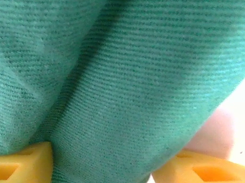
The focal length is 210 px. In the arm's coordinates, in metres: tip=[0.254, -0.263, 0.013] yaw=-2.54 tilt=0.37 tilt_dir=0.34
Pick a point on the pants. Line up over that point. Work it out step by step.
Pants: at (107, 53)
Spot straight below the gripper: (105, 152)
Offset right in the picture ≈ 0.005 m
Offset up in the picture ≈ 0.050 m
Picture right, in the arm's axes = (cos(yaw), sin(yaw)) = (cos(-2.54), sin(-2.54)) = (-0.824, -0.566)
Picture up, in the arm's axes = (-sin(yaw), cos(yaw)) = (0.566, -0.824)
Move = offset right * picture right + offset up * picture up = 0.005 * (-0.824, -0.566) + 0.050 * (0.566, -0.824) = (0.024, -0.044) m
Goal = tip + move = (0.254, -0.263) + (0.024, -0.044) = (0.278, -0.307) m
Length of the move = sqrt(0.024^2 + (-0.044)^2) = 0.050 m
Already lined up (within 0.02 m)? 0.050 >= 0.02, so no
